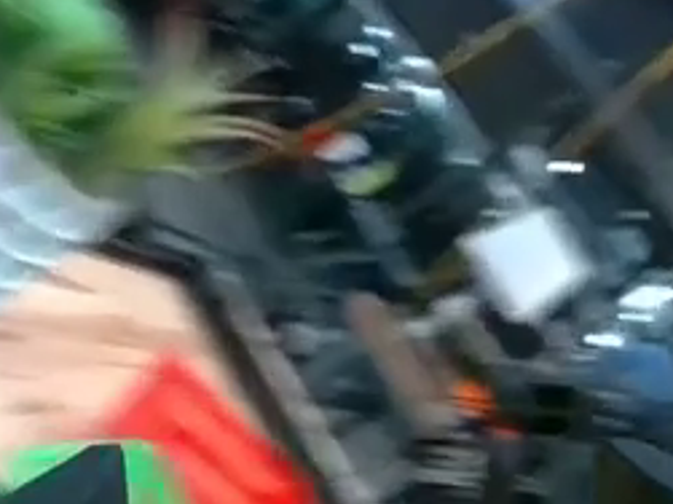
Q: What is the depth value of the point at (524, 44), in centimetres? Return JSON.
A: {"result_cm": 430.2}
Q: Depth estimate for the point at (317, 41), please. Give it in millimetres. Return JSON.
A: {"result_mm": 4727}
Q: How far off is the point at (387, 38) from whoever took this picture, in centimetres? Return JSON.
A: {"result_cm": 459.1}
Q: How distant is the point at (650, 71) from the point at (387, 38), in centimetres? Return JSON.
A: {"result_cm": 128.1}
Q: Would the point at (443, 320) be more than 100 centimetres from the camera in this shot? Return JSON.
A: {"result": true}
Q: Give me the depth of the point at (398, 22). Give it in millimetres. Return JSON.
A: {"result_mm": 4542}
